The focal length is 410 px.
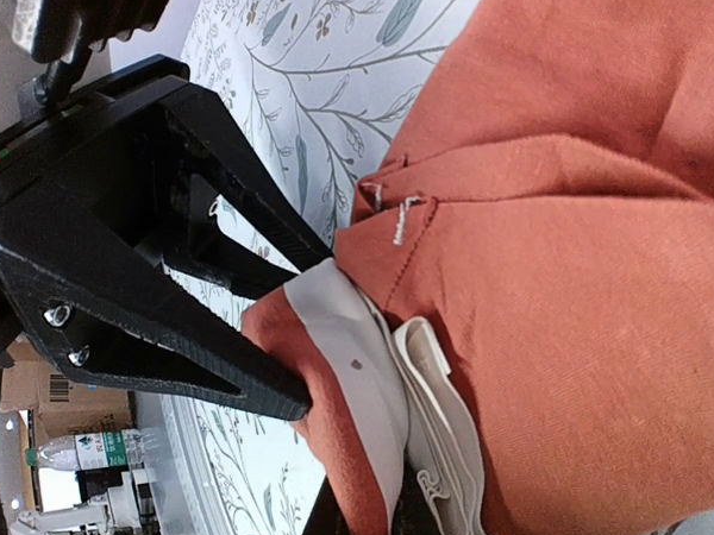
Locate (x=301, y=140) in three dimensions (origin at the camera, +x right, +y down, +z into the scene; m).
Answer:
(-0.022, -0.050, 0.153)

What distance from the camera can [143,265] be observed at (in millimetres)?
75

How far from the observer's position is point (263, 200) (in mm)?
102

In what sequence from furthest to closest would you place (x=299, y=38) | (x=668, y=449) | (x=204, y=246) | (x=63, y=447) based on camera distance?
(x=63, y=447) > (x=299, y=38) > (x=204, y=246) > (x=668, y=449)

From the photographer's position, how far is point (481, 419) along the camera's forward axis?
0.229ft

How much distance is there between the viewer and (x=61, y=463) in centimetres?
51.7

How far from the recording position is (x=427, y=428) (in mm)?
77

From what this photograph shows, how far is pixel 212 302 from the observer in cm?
23.7

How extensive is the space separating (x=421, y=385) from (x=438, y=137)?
0.166 feet

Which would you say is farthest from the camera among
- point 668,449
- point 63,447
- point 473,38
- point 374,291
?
point 63,447

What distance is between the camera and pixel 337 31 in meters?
0.136

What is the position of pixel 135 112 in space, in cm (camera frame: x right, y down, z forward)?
(-5.8, -4.1, 9.0)

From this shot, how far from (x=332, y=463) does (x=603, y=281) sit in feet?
0.189

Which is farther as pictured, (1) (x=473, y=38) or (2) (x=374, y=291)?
(2) (x=374, y=291)

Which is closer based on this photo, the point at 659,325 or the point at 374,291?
the point at 659,325

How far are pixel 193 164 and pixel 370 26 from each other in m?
0.074

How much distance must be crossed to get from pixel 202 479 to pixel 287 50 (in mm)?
303

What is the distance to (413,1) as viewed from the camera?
0.104 meters

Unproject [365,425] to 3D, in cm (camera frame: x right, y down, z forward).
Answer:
(0.2, 3.1, 7.6)

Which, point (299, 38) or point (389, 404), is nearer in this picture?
point (389, 404)

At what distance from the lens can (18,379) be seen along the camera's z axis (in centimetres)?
54.9

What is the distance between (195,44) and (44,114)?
33.3cm

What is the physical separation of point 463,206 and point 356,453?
0.166 ft
